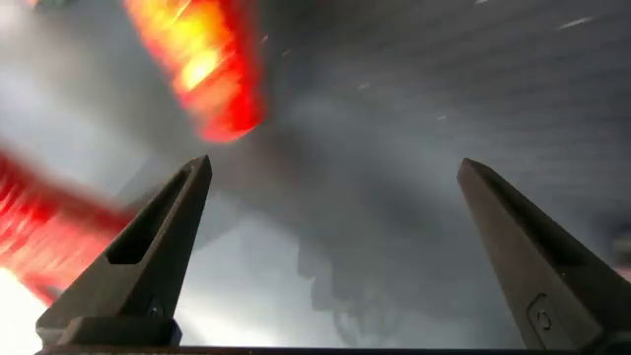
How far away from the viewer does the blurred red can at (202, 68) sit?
Approximately 25.7 cm
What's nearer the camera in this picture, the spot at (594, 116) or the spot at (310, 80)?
The spot at (594, 116)
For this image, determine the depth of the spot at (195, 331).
Approximately 25.6 cm
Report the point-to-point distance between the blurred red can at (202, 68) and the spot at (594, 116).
Approximately 29.3 cm
